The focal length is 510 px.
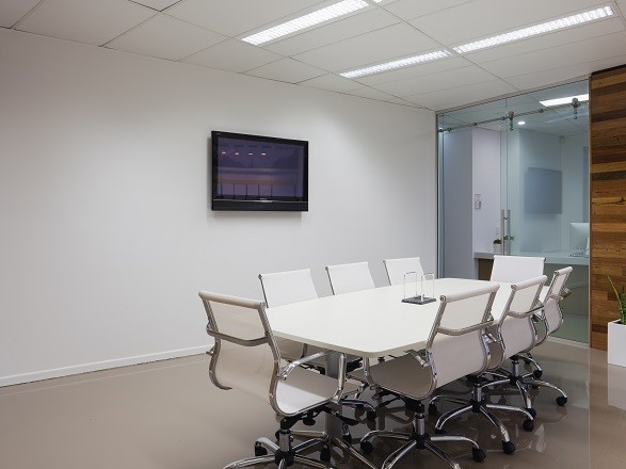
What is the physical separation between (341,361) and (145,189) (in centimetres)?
329

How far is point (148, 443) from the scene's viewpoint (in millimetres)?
3312

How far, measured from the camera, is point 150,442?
3325mm

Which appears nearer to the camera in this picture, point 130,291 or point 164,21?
point 164,21

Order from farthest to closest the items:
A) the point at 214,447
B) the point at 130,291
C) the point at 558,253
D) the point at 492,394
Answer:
the point at 558,253 → the point at 130,291 → the point at 492,394 → the point at 214,447

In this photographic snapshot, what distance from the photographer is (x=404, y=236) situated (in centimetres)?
731

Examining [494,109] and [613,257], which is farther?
[494,109]

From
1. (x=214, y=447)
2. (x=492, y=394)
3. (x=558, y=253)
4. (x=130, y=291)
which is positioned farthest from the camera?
(x=558, y=253)

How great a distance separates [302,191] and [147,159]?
1819 millimetres

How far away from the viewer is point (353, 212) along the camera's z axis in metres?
6.70

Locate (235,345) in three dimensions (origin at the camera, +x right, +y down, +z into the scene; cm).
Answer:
(-38, 55, 256)

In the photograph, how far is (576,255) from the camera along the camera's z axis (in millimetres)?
5796

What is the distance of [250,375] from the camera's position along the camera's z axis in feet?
8.21

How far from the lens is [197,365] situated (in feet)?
16.6

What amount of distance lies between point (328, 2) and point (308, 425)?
3.03 m

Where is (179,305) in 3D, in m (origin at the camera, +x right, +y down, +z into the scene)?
(-1.35, 0.72, 5.31)

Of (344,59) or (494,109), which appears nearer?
(344,59)

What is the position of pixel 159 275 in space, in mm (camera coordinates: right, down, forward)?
(-1523, 405, 5193)

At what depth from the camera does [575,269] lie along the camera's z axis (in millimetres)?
5796

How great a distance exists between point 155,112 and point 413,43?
2592 mm

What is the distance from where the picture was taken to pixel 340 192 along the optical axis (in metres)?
6.57

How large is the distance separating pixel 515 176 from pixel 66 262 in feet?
17.2

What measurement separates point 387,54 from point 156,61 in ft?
7.52
